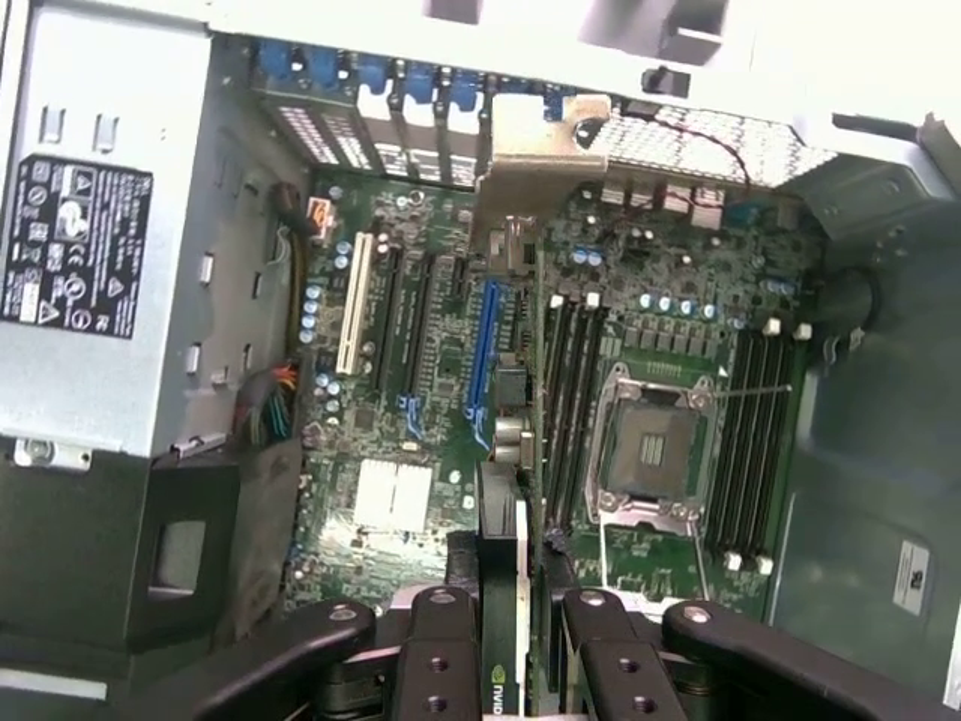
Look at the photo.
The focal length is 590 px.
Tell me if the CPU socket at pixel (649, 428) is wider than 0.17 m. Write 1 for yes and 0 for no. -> 0
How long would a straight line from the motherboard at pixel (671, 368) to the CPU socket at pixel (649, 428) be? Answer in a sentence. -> The real-world distance between the motherboard at pixel (671, 368) and the CPU socket at pixel (649, 428) is approximately 0.041 m.
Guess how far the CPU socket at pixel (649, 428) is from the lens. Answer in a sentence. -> From the viewpoint of this photo, the CPU socket at pixel (649, 428) is 0.374 m away.
